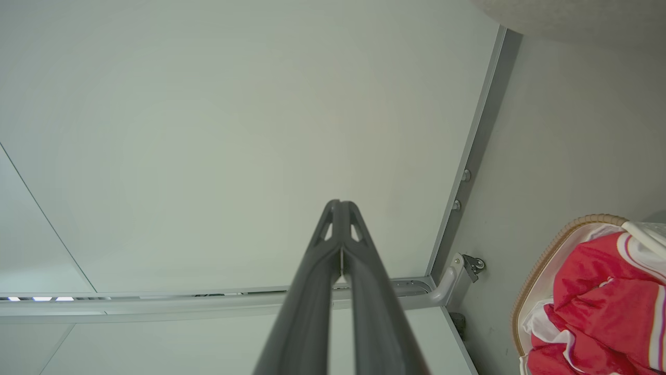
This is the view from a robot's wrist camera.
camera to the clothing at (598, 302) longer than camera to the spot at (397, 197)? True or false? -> False
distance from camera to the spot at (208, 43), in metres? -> 0.509 metres, roughly.
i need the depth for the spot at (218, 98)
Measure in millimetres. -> Around 562 millimetres.
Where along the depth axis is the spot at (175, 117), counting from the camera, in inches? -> That's 22.3 inches.
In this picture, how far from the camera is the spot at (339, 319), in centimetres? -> The camera is 75.7 centimetres from the spot at (339, 319).
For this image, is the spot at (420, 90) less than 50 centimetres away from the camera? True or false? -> False
